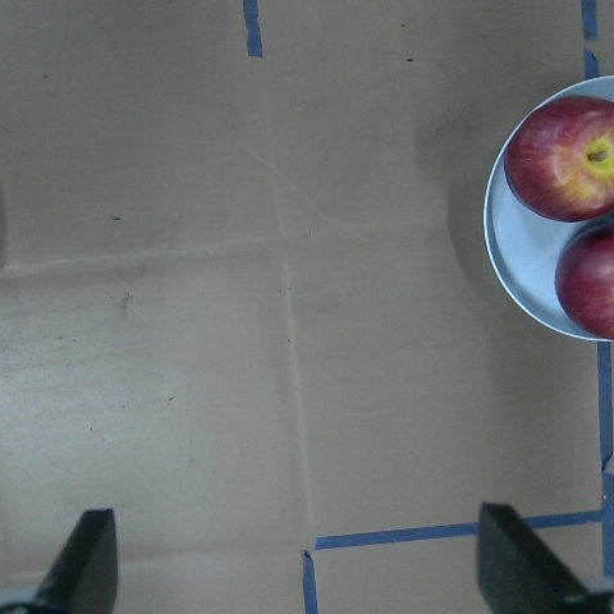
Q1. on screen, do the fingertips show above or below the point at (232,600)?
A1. Above

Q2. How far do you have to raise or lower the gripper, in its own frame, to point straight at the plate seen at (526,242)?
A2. Up by 7.8 centimetres

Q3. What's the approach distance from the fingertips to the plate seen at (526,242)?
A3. About 28.2 centimetres

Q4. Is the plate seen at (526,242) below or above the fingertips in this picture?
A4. Above

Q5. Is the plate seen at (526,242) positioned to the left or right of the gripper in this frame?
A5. Right

